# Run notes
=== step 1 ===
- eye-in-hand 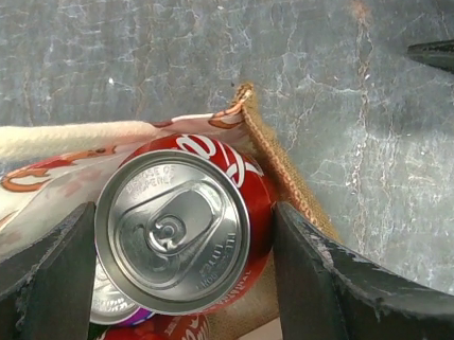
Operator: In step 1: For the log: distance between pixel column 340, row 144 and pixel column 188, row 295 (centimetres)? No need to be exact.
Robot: 21cm
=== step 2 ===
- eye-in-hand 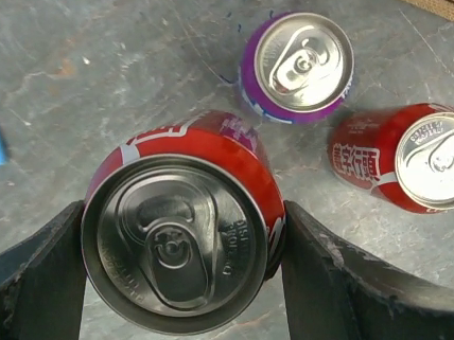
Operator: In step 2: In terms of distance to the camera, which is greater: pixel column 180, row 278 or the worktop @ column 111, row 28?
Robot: the worktop @ column 111, row 28
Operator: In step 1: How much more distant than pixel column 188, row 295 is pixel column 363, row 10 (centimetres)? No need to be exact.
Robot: 18cm
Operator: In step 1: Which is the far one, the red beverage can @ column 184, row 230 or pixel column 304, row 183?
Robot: pixel column 304, row 183
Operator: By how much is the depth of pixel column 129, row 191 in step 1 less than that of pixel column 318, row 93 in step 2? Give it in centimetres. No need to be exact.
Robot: 9cm
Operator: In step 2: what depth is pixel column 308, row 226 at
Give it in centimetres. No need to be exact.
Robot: 12cm
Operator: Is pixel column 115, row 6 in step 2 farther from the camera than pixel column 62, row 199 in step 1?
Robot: yes
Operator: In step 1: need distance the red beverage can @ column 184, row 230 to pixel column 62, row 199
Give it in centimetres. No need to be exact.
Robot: 10cm
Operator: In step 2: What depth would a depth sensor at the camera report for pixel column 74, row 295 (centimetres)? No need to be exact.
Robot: 11cm
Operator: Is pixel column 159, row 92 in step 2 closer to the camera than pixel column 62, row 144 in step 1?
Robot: no
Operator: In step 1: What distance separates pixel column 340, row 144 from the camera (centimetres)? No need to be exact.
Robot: 31cm
